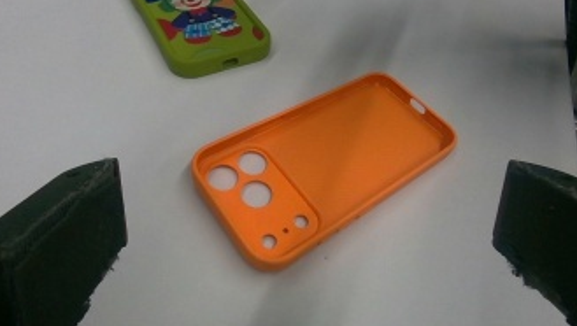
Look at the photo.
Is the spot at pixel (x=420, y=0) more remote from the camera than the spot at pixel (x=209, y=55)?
Yes
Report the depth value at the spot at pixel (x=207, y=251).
Around 0.182 m
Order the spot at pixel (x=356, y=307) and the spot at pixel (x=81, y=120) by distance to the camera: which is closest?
The spot at pixel (x=356, y=307)
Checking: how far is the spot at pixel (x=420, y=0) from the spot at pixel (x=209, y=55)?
Around 0.209 m
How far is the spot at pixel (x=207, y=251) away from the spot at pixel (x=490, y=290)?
Around 0.139 m
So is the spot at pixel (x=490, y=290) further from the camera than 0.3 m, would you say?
No
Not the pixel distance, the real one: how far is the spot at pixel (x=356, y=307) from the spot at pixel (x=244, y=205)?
Around 0.072 m
